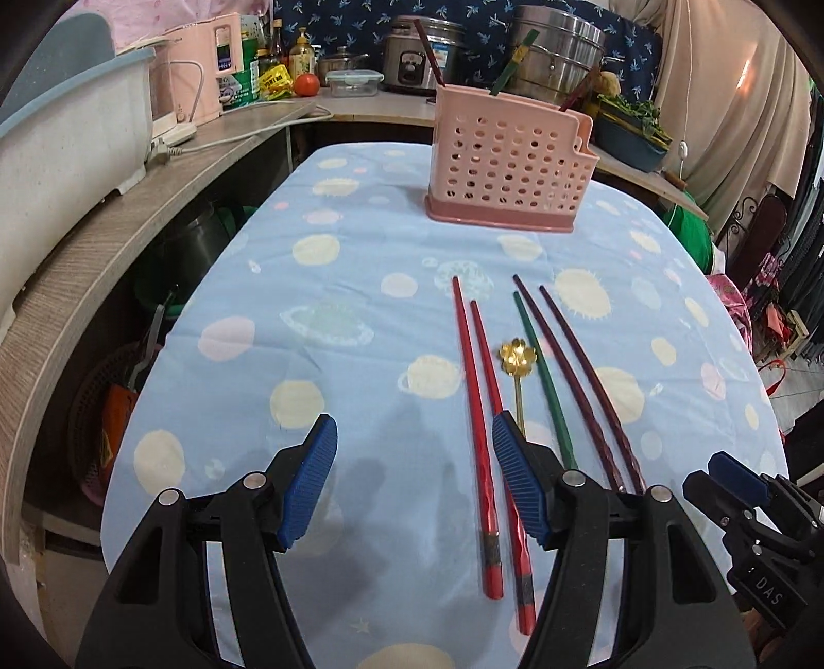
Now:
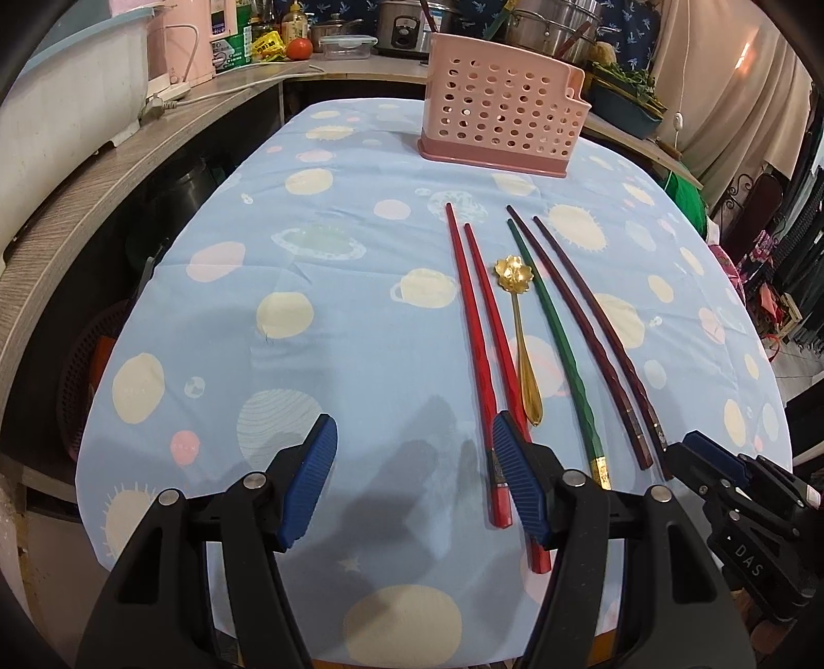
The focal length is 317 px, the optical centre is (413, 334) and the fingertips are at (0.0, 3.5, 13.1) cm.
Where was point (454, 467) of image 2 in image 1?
[453, 547]
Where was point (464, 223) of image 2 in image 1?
[470, 299]
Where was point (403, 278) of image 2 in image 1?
[410, 366]
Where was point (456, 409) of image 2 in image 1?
[456, 498]
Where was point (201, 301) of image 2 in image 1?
[214, 380]
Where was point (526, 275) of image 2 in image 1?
[529, 358]
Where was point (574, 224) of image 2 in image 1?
[580, 290]
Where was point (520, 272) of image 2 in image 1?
[524, 356]
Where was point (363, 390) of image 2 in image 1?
[370, 480]
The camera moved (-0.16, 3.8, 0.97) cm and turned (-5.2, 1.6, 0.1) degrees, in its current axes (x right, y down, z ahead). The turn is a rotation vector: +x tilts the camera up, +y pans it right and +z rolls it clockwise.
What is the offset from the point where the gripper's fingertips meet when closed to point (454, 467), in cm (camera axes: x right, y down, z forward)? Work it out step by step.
Same point in image 1: (453, 547)
Lens distortion: too large to triangulate
Depth by eye ≈ 14.0 cm
Right of the camera ≈ 2.0 cm
Down from the camera ≈ 6.3 cm
Offset = (right, down, depth) - fingertips = (2.0, 6.3, 14.0) - (0.0, 3.5, 13.1) = (2.0, 2.8, 0.9) cm
Between the fingers? no
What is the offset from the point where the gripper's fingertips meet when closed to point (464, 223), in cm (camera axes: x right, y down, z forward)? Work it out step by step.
Same point in image 1: (470, 299)
Lens distortion: too large to triangulate
Depth by eye ≈ 24.3 cm
Right of the camera ≈ 4.2 cm
Down from the camera ≈ -9.0 cm
Offset = (right, down, depth) - fingertips = (4.2, -9.0, 24.3) - (0.0, 3.5, 13.1) = (4.2, -12.5, 11.2) cm
Between the fingers? no
